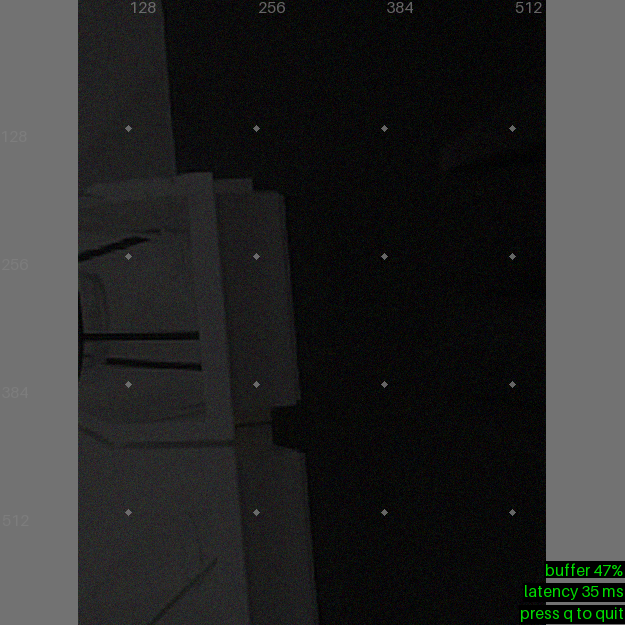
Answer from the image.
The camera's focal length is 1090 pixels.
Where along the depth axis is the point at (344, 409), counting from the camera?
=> ~609 mm
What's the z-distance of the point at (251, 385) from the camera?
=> ~642 mm
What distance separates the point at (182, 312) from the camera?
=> ~802 mm
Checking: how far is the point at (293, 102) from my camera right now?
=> ~633 mm
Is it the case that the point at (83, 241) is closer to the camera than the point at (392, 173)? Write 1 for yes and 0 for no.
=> 0
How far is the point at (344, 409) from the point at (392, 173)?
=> ~144 mm
